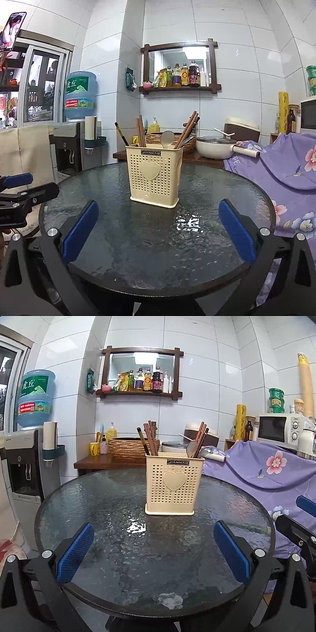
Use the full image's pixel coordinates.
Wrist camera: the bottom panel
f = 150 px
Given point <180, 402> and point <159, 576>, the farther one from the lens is point <180, 402>.
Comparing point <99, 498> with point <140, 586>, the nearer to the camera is point <140, 586>.
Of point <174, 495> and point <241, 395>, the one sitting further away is point <241, 395>.
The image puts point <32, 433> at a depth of 23 inches.
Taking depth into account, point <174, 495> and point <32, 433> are 32 inches apart.
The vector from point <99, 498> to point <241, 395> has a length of 65 inches.
